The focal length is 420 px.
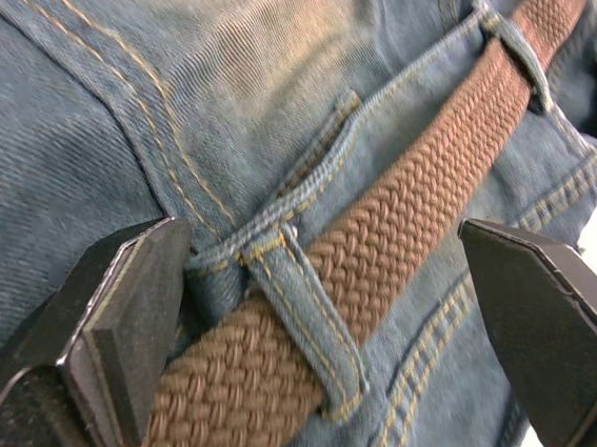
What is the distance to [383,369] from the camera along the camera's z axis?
0.387 ft

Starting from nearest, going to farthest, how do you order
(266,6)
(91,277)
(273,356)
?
1. (91,277)
2. (273,356)
3. (266,6)

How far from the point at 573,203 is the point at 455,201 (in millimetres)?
88

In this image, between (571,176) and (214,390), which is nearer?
(214,390)

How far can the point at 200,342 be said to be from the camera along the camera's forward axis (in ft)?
0.293

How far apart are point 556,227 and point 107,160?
0.171 meters

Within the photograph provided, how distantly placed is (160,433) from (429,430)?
8.3 centimetres

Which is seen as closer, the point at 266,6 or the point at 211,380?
the point at 211,380

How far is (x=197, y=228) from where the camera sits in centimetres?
10.3

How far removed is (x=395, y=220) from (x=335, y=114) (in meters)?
0.042

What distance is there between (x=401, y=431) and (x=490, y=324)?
0.156 ft

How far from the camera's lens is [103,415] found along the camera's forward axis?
2.42 inches

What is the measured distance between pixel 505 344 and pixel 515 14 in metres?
0.160

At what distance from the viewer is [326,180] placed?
0.114 metres

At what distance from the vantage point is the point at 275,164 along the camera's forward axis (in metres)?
0.118

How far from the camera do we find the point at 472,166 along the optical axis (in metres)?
0.139

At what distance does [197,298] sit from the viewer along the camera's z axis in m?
0.094

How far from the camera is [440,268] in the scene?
137mm

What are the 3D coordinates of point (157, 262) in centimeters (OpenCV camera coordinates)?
(-2.6, 0.7, 7.7)

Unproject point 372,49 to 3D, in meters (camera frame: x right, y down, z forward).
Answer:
(0.028, -0.066, 0.156)

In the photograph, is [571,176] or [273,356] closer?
[273,356]

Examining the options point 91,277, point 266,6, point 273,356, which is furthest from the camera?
point 266,6

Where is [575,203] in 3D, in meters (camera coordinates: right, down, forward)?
(0.123, -0.009, 0.180)
